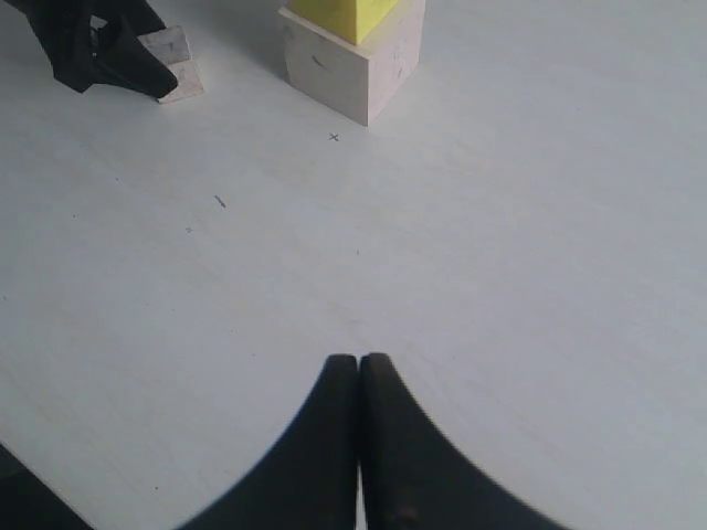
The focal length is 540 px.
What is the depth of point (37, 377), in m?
0.377
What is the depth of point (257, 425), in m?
0.359
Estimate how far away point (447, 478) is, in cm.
7.0
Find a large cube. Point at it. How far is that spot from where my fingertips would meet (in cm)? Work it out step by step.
Where the fingertips would meet: at (359, 396), depth ≈ 12.0 cm
Large cube: at (355, 80), depth ≈ 41.1 cm
Ahead = object depth - fingertip depth = 41.1 - 12.0 = 29.1 cm
Right of the fingertips ≈ 0.0 cm
Down from the fingertips ≈ -15.7 cm
Distance = √(ahead² + right² + down²) = √(29.1² + 0.0² + (-15.7)²) = 33.1 cm
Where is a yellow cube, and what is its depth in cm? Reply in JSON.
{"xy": [349, 19], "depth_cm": 36.8}
